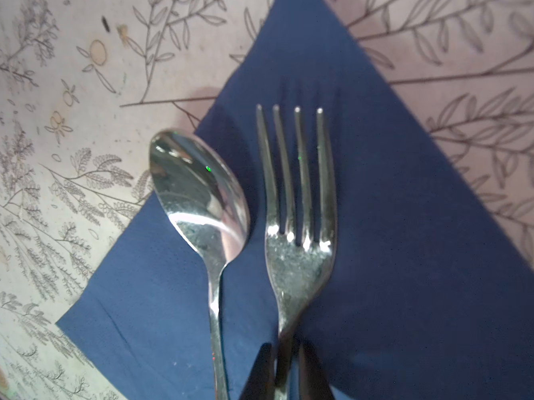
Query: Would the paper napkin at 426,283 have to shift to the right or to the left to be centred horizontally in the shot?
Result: Left
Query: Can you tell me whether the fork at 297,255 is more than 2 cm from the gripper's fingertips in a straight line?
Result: Yes
